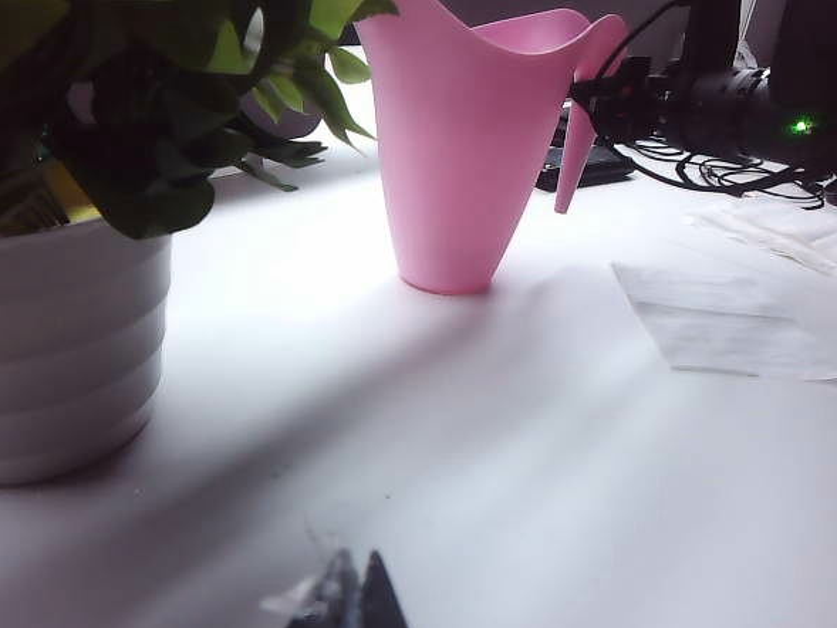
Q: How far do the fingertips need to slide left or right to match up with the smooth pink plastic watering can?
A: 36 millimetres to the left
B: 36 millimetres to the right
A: B
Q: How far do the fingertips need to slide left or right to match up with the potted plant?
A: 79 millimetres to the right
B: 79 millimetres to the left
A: B
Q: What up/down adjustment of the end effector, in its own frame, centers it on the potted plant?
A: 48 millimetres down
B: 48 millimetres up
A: B
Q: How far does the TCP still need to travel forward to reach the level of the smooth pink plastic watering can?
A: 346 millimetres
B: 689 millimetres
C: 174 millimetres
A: A
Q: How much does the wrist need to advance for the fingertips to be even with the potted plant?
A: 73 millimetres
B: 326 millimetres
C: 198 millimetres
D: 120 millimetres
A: D
